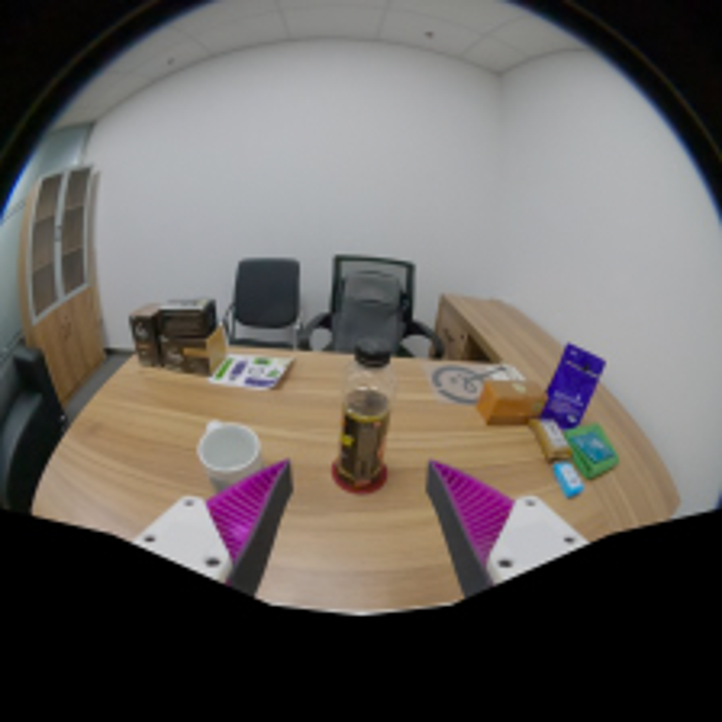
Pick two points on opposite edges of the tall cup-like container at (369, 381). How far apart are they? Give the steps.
Actual size ≈ 5.4 cm
Edge pixels: (342, 413), (387, 418)
Size in pixels = √((387 − 342)² + (418 − 413)²) = 45 px
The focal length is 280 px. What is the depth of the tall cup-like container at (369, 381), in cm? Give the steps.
Depth = focal length × actual size / size in pixels = 280 × 5.4 / 45 = 33.6 cm
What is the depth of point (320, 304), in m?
1.776
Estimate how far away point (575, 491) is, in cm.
36.4
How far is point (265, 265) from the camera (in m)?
1.445
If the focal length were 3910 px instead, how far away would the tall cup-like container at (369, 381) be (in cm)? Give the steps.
Depth = focal length × actual size / size in pixels = 3910 × 5.4 / 45 = 469.2 cm
